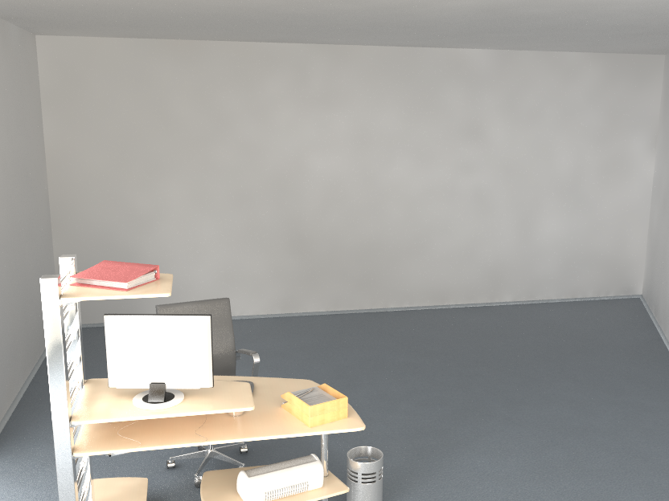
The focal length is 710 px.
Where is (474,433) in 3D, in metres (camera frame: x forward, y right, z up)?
(5.14, 1.02, -1.33)

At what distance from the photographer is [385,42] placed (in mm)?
7353

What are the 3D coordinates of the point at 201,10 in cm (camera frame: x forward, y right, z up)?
(523, -96, 173)

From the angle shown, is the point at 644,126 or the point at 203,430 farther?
the point at 644,126

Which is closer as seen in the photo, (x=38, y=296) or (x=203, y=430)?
(x=203, y=430)

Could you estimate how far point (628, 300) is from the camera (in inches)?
347

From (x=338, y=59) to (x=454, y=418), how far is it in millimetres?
4173

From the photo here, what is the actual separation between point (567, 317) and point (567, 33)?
3.28 m

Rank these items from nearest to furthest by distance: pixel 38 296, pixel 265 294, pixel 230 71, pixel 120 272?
pixel 120 272, pixel 38 296, pixel 230 71, pixel 265 294

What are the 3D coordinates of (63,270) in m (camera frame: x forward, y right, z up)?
(3.61, -1.35, -0.10)

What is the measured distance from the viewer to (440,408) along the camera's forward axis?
5586 millimetres

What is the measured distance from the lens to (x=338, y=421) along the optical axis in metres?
3.64

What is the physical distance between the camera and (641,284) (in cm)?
898

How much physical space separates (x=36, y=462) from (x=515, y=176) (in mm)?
5925

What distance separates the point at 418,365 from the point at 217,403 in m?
3.35

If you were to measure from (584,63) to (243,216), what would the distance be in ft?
14.2

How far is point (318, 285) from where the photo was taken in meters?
8.15

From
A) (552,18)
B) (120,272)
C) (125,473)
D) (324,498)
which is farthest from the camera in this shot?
(552,18)

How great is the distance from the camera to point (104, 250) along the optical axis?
7.63 meters

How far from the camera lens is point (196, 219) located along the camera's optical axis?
7754 mm

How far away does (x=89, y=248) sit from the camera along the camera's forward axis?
7.60 m

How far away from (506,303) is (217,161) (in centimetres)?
383

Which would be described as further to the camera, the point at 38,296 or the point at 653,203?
the point at 653,203
